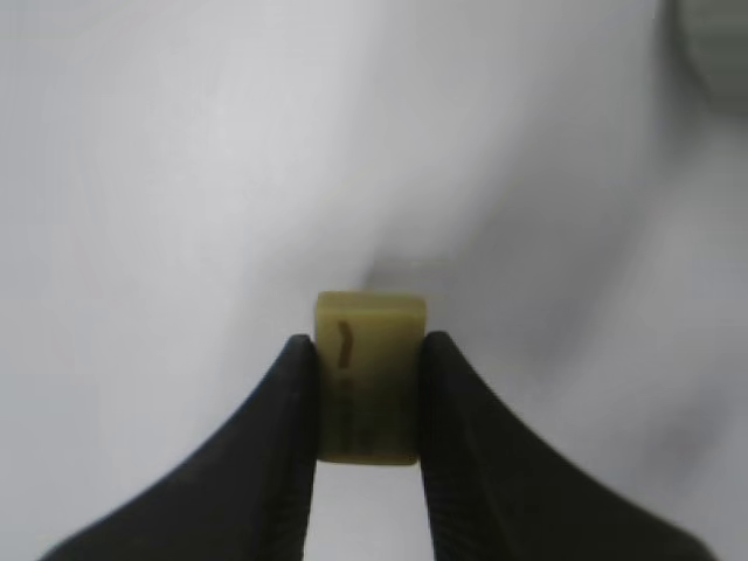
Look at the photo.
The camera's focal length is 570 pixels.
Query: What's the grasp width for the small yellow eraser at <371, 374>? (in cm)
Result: A grasp on the small yellow eraser at <371, 374> requires a jaw opening of about 1.8 centimeters.
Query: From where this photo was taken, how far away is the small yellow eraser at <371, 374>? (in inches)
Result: The estimated depth of the small yellow eraser at <371, 374> from the camera is 4.2 inches.
